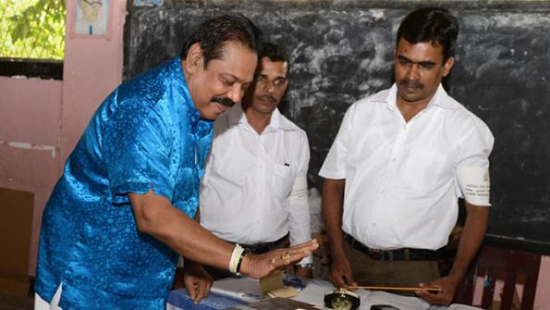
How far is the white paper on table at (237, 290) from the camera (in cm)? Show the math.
Edges: (213, 285), (262, 297)
Actual span ≈ 17.8 cm
Apparent span = sqrt((262 - 213)^2 + (297 - 285)^2) = 50 px
Focal length ≈ 650 px
Distance = focal length * actual span / apparent span = 650 * 17.8 / 50 = 231.4 cm
